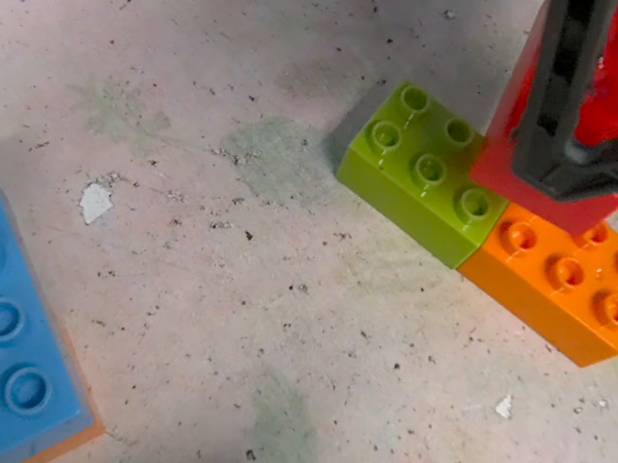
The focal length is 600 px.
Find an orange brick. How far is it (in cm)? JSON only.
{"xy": [577, 286], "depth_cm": 16.9}
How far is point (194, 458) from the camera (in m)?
0.164
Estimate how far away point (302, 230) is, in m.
0.188
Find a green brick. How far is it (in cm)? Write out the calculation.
Position in the image: (410, 155)
Edge pixels: (366, 122), (494, 224)
Apparent span = sqrt((494 - 366)**2 + (224 - 122)**2) = 164 px
True span ~ 4.6 cm
Distance from the camera = focal length * true span / apparent span = 600 * 4.6 / 164 = 16.8 cm
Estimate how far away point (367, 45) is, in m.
0.214
